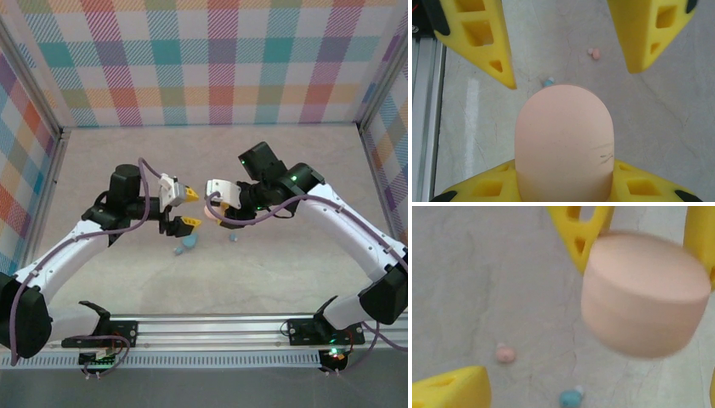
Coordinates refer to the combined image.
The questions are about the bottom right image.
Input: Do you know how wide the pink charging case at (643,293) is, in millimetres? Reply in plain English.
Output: The estimated width of the pink charging case at (643,293) is 36 millimetres.
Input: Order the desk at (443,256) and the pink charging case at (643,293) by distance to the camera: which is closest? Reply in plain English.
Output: Between the desk at (443,256) and the pink charging case at (643,293), the one closer to the camera is the pink charging case.
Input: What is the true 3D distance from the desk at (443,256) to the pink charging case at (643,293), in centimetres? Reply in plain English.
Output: The desk at (443,256) and the pink charging case at (643,293) sit about 47.5 centimetres from each other.
